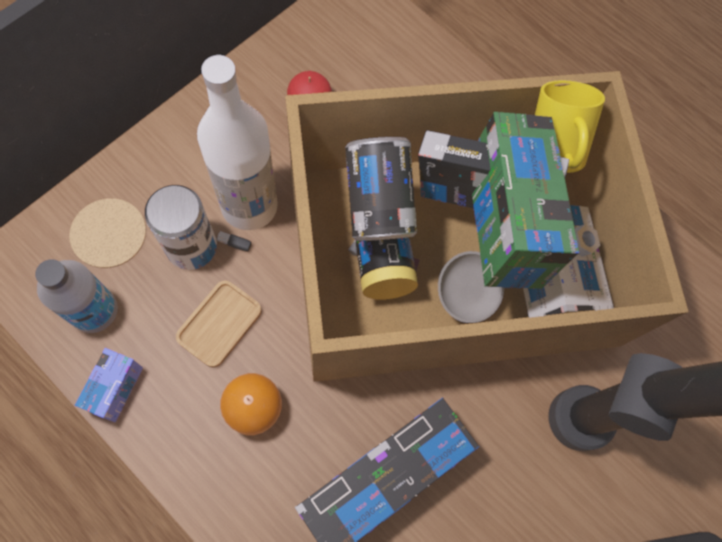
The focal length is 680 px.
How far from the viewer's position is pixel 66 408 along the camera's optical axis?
1.414m

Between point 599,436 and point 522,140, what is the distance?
36.2 cm

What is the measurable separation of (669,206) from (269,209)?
3.847ft

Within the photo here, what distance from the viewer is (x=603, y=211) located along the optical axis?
863 mm

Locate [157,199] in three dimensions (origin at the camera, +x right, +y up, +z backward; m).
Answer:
(-0.233, 0.082, -0.774)

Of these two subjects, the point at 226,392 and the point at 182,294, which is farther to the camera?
the point at 182,294

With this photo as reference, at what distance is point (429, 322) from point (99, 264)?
16.87 inches

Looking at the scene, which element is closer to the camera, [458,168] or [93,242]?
[458,168]

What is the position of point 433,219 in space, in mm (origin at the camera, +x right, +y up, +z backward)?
(98, 70, -918)

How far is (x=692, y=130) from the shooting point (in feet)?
5.670

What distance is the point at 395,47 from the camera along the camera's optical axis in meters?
1.007

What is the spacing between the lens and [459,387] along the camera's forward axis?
33.45 inches

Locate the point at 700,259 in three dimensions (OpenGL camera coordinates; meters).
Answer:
(0.464, 0.015, -0.926)

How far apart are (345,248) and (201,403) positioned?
267mm

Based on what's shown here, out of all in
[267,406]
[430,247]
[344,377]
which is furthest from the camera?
[430,247]

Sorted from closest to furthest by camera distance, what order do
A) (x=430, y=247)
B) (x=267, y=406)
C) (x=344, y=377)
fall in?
(x=267, y=406), (x=344, y=377), (x=430, y=247)

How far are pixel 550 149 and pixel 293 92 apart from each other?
36.2cm

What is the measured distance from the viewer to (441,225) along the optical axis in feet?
3.004

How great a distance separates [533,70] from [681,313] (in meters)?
1.181

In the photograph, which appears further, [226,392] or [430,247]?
[430,247]

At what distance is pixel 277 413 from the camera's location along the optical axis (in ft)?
2.570

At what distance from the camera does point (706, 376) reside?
55.8cm

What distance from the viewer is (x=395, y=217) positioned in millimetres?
741
